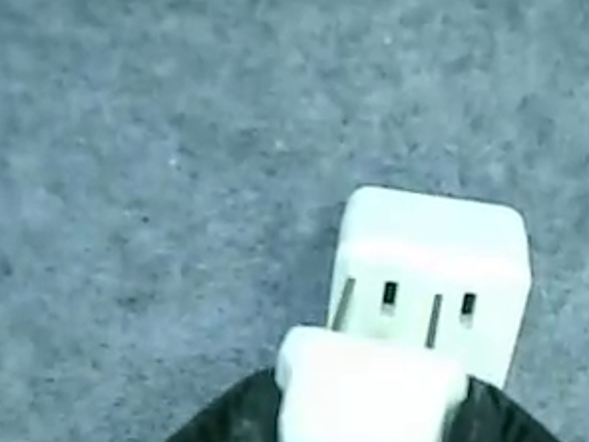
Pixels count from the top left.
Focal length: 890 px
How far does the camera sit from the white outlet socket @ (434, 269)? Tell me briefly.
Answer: The white outlet socket @ (434, 269) sits about 131 mm away.
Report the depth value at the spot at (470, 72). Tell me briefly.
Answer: Depth: 141 mm.
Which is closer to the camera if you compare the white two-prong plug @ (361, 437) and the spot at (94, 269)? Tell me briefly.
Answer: The white two-prong plug @ (361, 437), I think.
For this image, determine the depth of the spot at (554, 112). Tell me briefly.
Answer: Looks like 141 mm.
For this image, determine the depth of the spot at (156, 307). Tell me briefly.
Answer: 165 mm.
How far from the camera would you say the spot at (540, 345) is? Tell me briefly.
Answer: Estimated at 157 mm.
